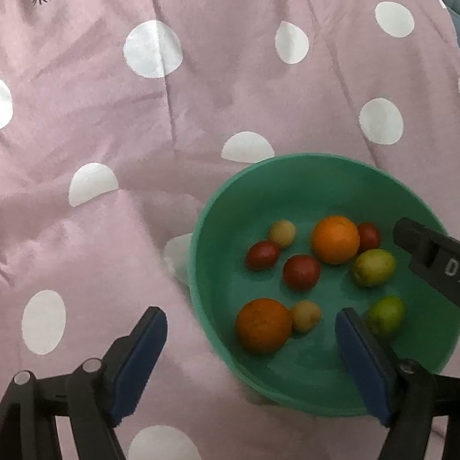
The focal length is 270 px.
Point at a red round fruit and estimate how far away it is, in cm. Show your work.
Pixel: (301, 270)
Endpoints: (283, 272), (320, 272)
Size in the image = 320 - 283 = 37 px
True size ~ 3.2 cm
Distance = focal length * true size / size in the image = 270 * 3.2 / 37 = 23.4 cm
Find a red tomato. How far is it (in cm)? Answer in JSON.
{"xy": [369, 233], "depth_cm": 23.8}
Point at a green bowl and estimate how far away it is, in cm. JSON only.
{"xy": [301, 189], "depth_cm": 24.3}
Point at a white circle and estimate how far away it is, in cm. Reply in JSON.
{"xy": [152, 46], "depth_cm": 21.6}
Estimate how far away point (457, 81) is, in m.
0.269
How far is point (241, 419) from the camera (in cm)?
15.6
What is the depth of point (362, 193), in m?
0.236
